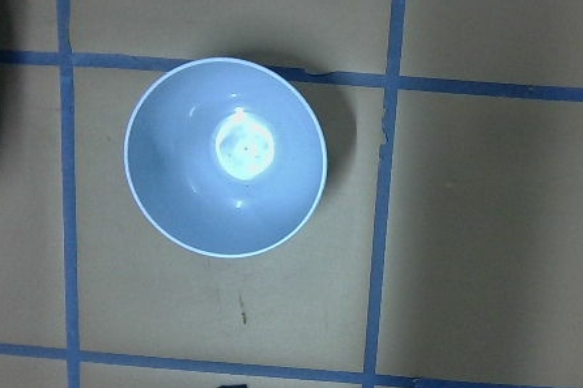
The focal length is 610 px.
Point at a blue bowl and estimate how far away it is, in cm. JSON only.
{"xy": [228, 162], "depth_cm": 45.1}
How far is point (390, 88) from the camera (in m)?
0.45
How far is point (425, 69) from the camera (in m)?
0.44
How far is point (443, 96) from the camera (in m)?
0.44
